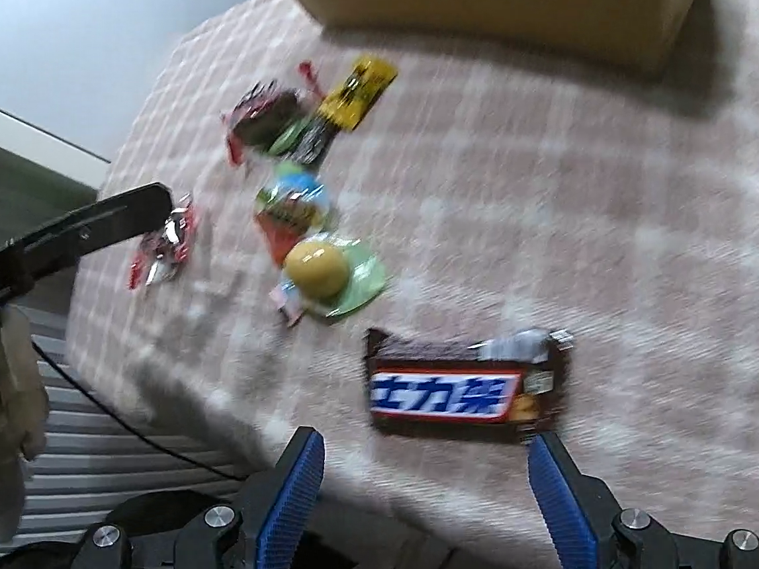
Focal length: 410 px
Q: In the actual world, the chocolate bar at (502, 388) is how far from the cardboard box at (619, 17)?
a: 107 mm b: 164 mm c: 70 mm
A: b: 164 mm
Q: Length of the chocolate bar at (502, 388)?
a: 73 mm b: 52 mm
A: a: 73 mm
